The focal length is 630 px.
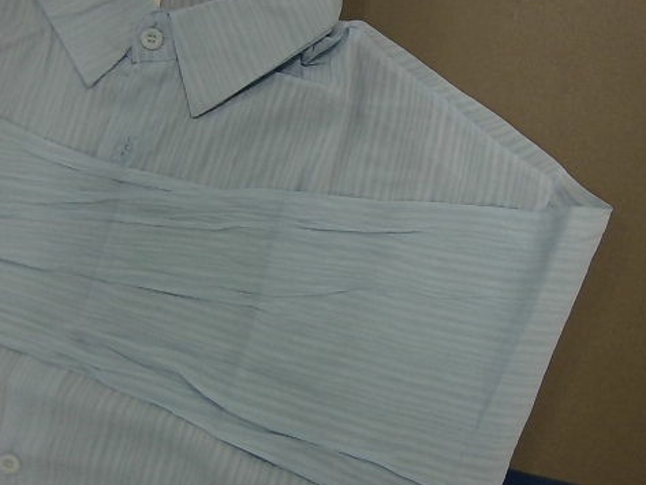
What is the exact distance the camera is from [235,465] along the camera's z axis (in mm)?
347

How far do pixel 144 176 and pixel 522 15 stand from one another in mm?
238

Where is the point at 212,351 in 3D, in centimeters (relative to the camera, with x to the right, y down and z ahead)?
(-6.2, 6.1, 35.4)

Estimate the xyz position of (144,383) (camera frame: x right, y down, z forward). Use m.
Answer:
(-0.099, 0.078, 0.354)

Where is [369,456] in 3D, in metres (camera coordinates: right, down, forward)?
(0.025, 0.115, 0.343)

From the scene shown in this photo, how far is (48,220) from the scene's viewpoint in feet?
1.20

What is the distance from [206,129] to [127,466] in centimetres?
19.3

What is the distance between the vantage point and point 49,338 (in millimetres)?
359

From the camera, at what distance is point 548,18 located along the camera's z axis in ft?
1.19

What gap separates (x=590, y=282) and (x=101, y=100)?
299 mm

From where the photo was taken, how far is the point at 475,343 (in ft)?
1.14

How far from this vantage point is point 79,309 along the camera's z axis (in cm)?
35.9

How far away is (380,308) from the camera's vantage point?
354 mm

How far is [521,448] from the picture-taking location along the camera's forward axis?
1.140 feet

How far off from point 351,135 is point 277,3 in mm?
88

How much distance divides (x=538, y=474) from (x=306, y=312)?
154 mm

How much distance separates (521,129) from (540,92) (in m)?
0.02

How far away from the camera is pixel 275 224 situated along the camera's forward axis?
35.8 cm
